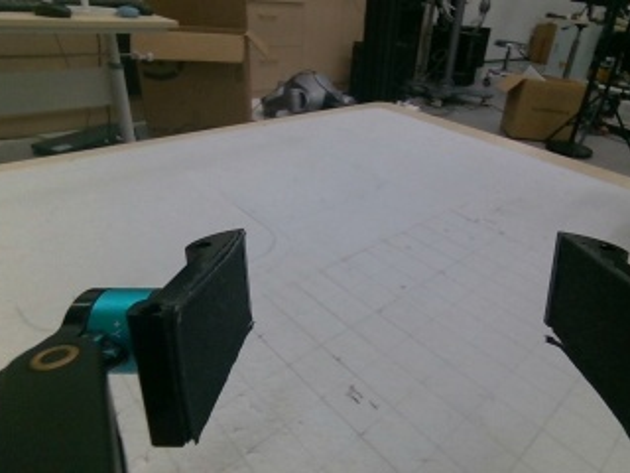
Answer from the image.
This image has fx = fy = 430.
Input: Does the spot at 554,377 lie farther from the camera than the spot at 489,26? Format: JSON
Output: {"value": false}
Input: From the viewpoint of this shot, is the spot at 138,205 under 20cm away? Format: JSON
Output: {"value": false}
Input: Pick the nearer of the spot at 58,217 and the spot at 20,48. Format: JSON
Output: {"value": "spot at 58,217"}
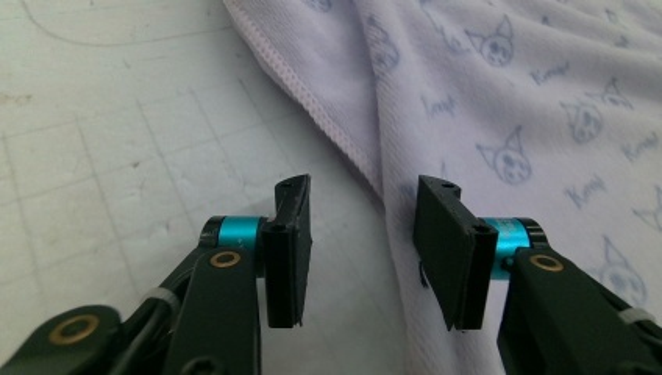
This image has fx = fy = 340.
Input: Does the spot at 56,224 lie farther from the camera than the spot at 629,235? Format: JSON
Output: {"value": false}
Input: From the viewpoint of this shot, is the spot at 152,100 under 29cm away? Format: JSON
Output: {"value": true}
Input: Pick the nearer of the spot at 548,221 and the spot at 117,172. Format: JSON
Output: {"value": "spot at 117,172"}
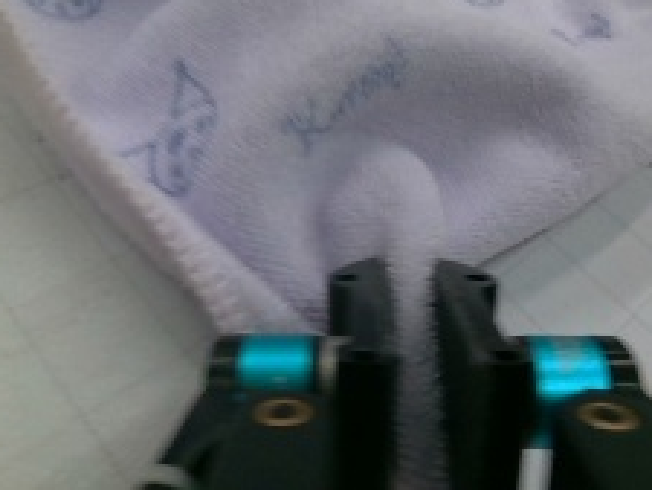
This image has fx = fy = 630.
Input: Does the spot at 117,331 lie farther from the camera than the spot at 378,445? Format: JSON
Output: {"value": true}
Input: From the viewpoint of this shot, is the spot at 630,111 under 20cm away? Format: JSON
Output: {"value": true}
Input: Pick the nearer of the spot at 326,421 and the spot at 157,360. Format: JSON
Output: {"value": "spot at 326,421"}
